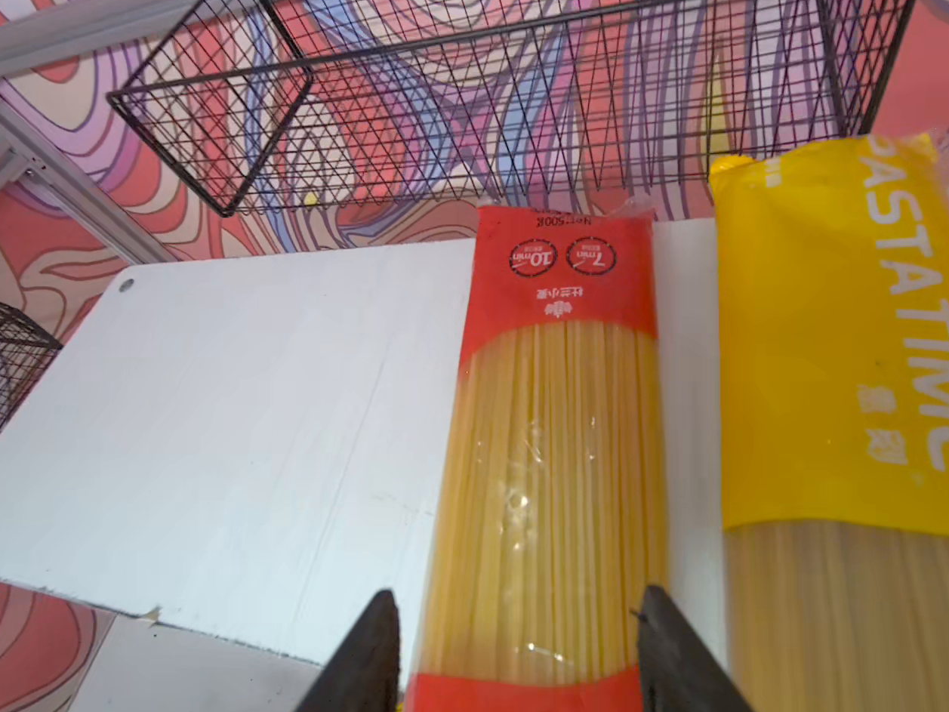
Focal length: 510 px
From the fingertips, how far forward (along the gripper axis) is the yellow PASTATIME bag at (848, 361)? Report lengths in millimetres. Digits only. 69
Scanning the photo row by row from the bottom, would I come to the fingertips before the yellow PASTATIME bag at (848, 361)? yes
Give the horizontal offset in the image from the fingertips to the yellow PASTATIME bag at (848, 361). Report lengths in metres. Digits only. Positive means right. +0.104
